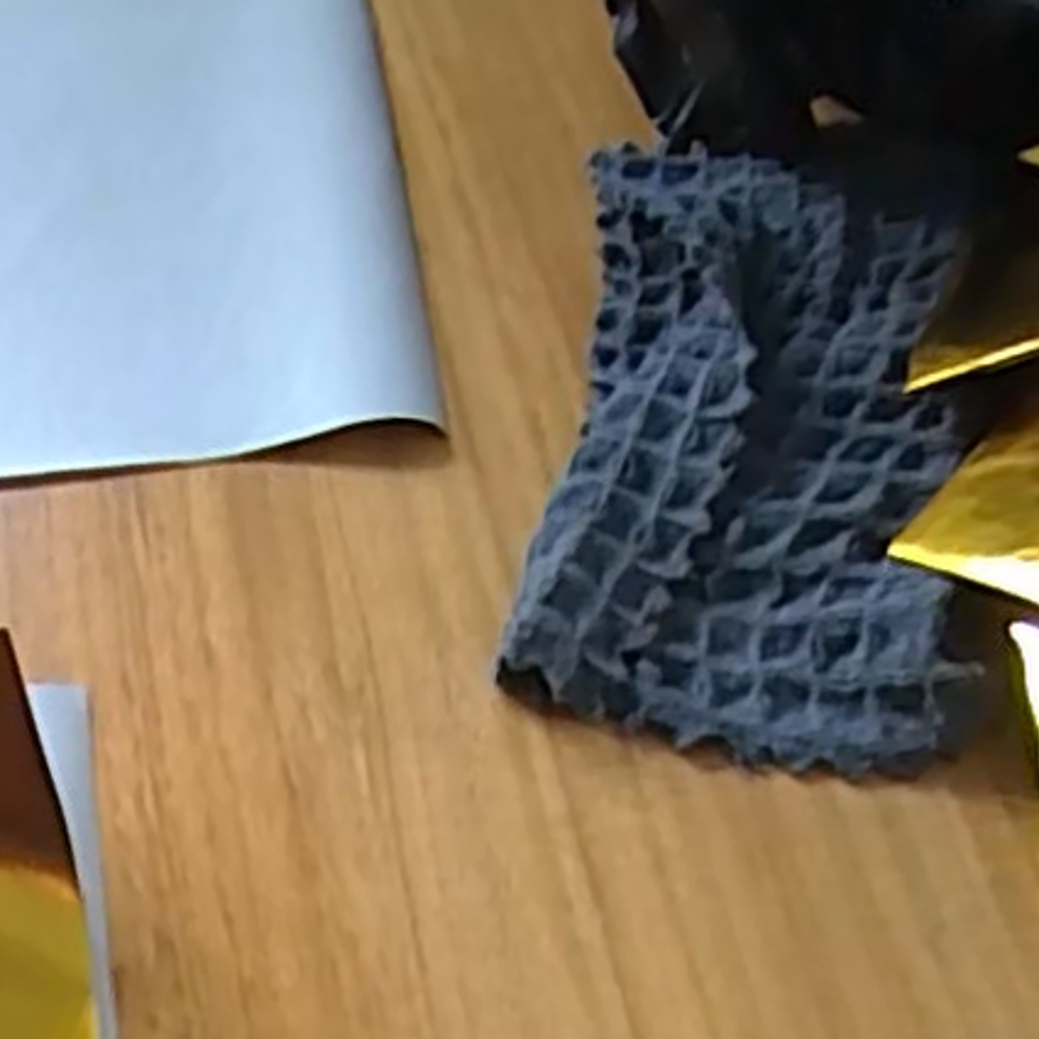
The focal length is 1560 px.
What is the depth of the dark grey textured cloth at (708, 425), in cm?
35.9
